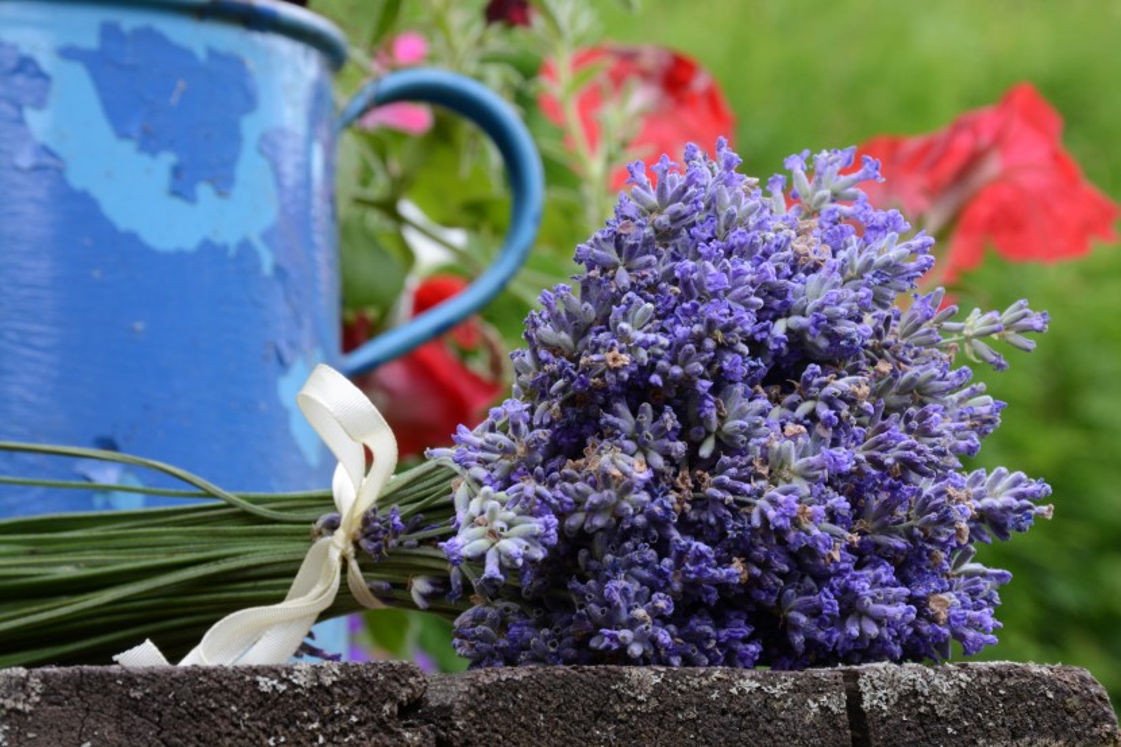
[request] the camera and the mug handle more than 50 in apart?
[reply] nope
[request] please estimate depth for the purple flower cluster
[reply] The depth is 15.8 in.
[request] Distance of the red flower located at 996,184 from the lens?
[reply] Its depth is about 26.9 in.
